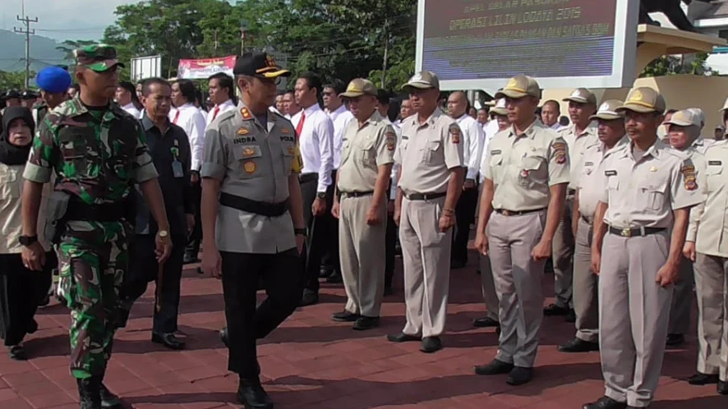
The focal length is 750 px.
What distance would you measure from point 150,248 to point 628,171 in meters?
2.91

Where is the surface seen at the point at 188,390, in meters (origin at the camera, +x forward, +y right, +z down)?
(4.20, -0.99, 1.06)

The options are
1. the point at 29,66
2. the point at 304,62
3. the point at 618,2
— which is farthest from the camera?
the point at 29,66

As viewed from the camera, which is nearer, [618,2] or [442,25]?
[618,2]

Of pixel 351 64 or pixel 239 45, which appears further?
pixel 239 45

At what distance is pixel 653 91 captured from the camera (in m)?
4.16

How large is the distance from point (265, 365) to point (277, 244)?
1116 millimetres

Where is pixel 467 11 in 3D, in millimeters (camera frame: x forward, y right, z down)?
(14311, 1933, -3627)

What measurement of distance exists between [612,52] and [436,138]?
25.7 ft

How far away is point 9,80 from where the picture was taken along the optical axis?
72.7 metres

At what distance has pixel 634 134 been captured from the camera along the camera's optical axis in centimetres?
407

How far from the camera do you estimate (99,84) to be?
3.52 metres

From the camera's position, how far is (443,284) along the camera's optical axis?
17.2 ft

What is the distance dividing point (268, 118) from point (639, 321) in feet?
7.35

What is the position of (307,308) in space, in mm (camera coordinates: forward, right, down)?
(6298, -475, 875)

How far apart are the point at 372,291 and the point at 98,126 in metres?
2.80

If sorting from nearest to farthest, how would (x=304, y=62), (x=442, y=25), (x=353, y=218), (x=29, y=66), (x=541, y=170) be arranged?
(x=541, y=170)
(x=353, y=218)
(x=442, y=25)
(x=304, y=62)
(x=29, y=66)

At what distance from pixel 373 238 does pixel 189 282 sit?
87.1 inches

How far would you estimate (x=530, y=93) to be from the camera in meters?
4.63

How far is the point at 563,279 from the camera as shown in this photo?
21.4ft

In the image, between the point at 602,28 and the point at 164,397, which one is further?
the point at 602,28

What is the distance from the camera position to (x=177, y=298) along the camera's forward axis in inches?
199

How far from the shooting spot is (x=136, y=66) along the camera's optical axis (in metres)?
43.4
